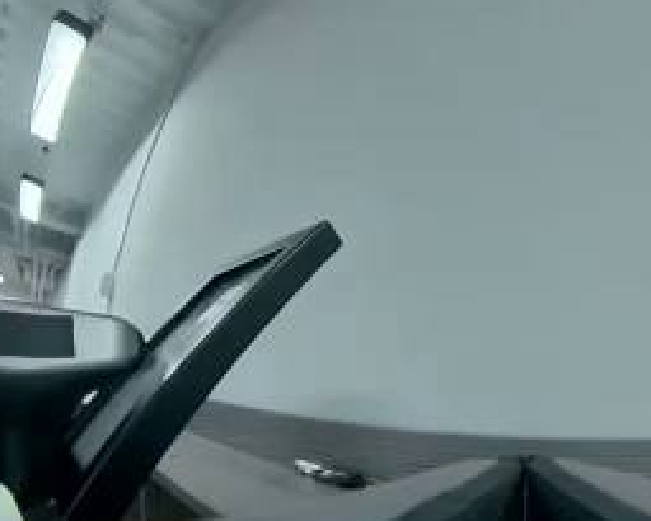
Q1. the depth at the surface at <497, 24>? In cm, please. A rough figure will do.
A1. 36

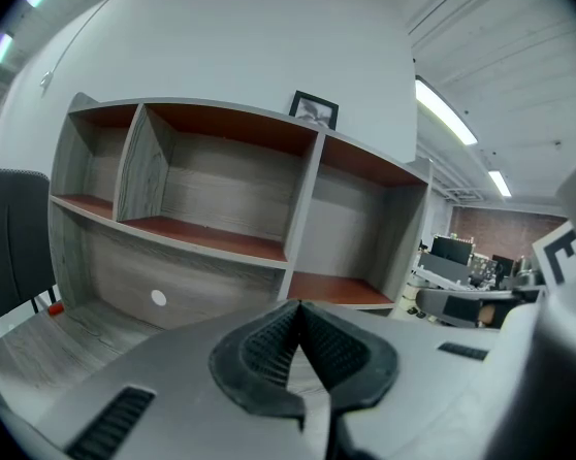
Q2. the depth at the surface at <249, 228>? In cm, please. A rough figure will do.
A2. 35

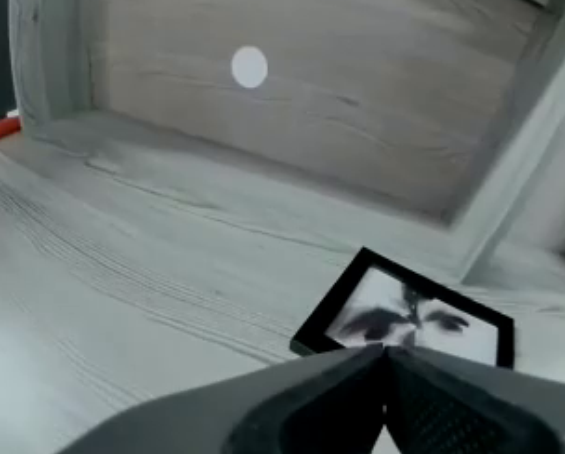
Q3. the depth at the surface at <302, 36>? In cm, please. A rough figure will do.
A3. 28

